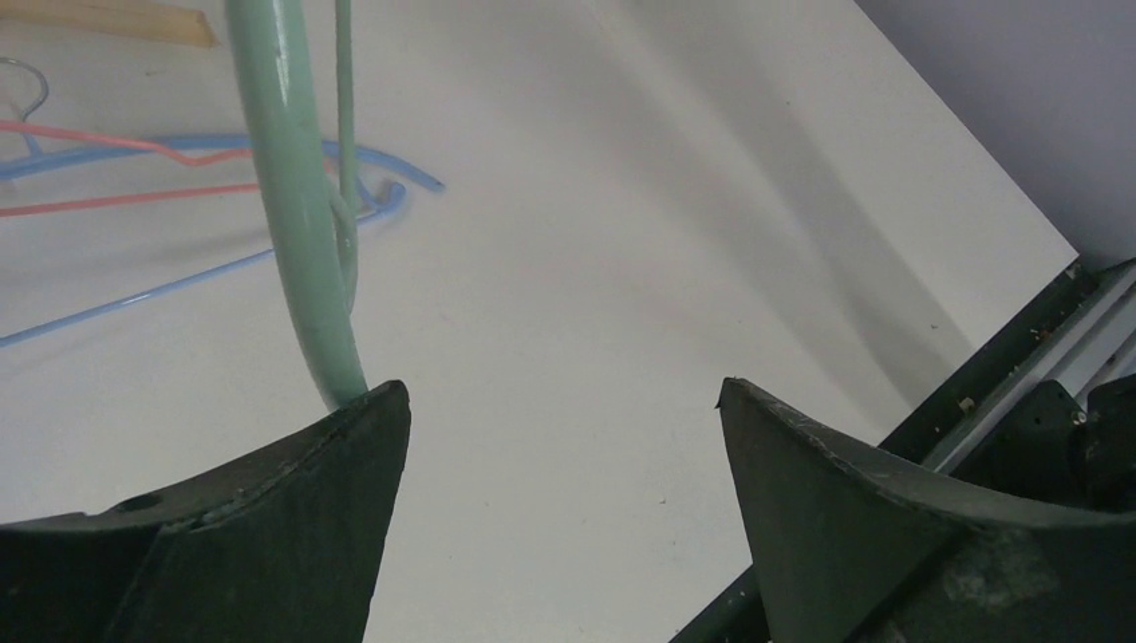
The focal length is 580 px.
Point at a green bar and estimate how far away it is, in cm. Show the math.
Location: (298, 150)
Opposite edges: (266, 206), (328, 196)
Apparent span = √((328 - 266)² + (206 - 196)²) = 63 px
Physical span ≈ 1.1 cm
Depth = focal length · physical span / apparent span = 580 · 1.1 / 63 = 10.1 cm
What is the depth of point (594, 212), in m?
0.458
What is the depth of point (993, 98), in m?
0.611
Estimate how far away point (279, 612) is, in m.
0.083
